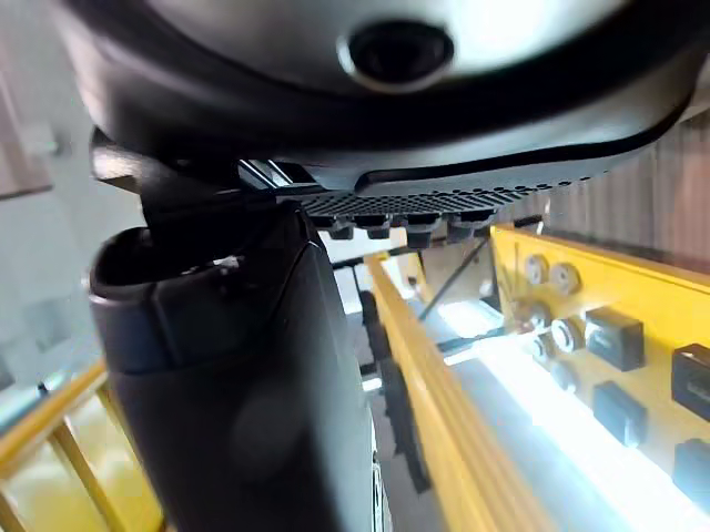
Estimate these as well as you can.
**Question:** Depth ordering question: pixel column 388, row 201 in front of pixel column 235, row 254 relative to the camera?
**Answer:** no

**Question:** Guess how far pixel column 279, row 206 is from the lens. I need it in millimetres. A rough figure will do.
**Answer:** 71 millimetres

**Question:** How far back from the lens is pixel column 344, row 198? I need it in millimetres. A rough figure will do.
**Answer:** 89 millimetres

